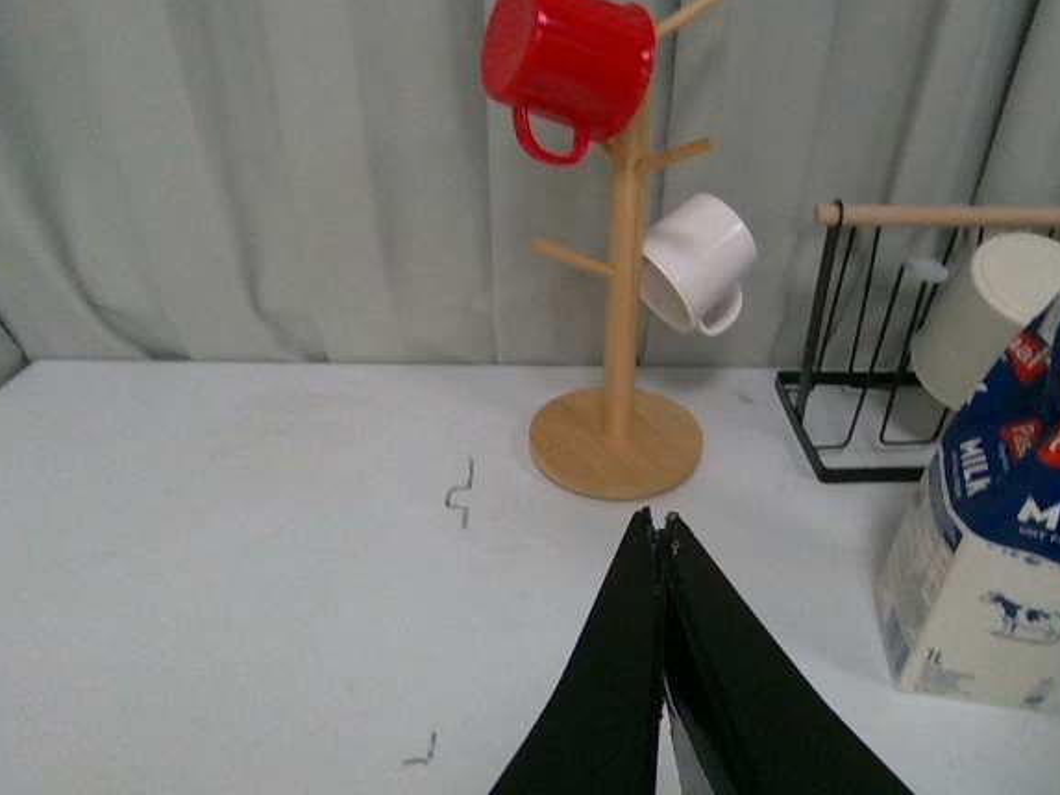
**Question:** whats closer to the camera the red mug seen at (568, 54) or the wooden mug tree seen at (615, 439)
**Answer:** red mug

